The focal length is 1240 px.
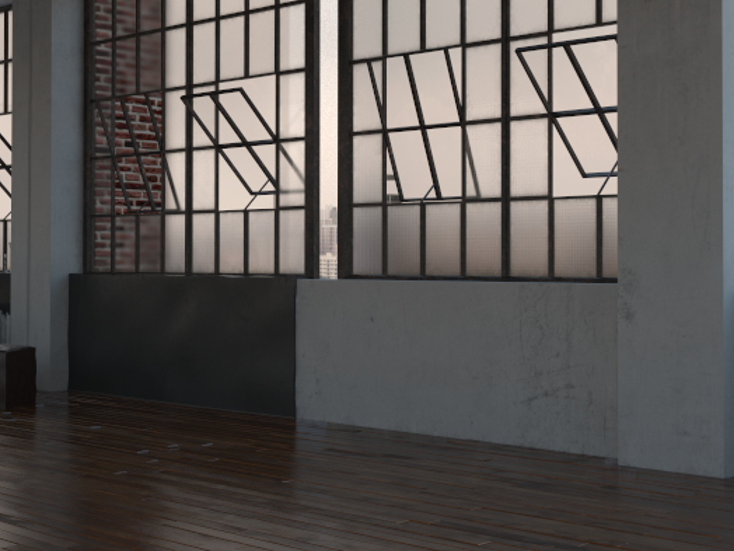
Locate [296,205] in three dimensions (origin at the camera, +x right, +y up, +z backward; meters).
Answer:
(-0.46, 0.46, -8.15)

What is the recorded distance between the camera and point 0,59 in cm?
1062

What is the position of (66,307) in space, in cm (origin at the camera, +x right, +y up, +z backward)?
(-233, -25, -964)

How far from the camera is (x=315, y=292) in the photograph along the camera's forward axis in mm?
7825

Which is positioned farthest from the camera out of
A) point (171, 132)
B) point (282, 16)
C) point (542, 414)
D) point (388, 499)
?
point (171, 132)

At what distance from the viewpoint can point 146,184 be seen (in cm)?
936

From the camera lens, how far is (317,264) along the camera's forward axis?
8024 millimetres

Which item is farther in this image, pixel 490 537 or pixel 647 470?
pixel 647 470

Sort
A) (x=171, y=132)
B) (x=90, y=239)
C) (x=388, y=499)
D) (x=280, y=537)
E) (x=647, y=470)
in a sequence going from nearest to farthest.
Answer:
(x=280, y=537) < (x=388, y=499) < (x=647, y=470) < (x=171, y=132) < (x=90, y=239)

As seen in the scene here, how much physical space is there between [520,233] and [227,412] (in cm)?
248

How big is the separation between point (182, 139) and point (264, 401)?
6.85ft

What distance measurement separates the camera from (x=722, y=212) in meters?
5.75

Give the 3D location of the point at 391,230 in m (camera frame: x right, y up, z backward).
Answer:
(0.15, 0.27, -7.58)

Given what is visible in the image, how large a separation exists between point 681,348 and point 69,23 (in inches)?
229

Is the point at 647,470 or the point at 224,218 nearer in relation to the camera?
the point at 647,470

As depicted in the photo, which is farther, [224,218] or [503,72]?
[224,218]

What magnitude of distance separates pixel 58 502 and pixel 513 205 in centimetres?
306

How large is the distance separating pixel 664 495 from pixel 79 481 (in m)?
2.61

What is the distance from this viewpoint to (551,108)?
22.1ft

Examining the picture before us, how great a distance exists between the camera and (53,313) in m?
9.56

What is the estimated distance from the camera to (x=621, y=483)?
566 cm

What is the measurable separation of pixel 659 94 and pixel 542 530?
7.77 feet

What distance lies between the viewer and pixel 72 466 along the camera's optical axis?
6.10 meters
